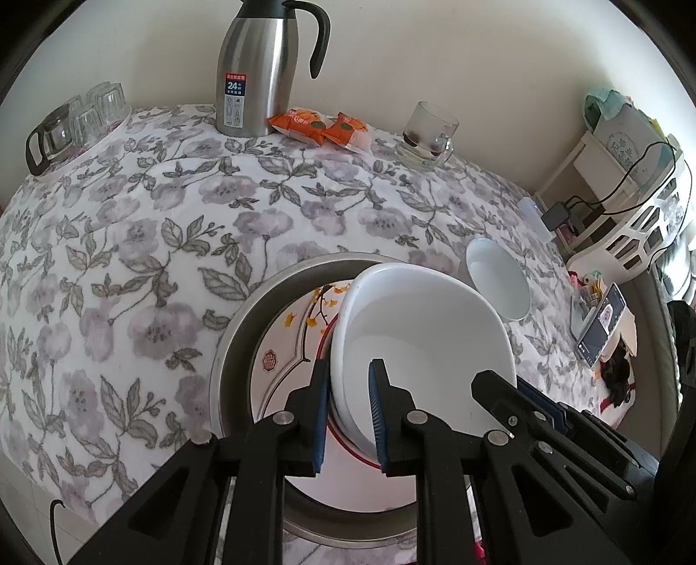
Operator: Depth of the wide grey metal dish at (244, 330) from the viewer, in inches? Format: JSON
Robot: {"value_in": 6.9}
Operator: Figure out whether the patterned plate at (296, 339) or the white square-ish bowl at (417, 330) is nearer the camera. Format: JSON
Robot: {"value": "white square-ish bowl"}
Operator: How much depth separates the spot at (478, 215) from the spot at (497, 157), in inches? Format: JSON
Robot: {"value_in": 4.4}
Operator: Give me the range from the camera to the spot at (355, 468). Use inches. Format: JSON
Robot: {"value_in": 6.4}
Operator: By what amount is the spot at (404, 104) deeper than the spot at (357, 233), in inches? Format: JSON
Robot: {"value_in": 5.0}
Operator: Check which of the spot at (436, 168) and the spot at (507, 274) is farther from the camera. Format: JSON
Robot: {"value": "spot at (436, 168)"}
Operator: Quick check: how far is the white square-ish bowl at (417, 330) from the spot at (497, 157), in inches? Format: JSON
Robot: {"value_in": 24.8}
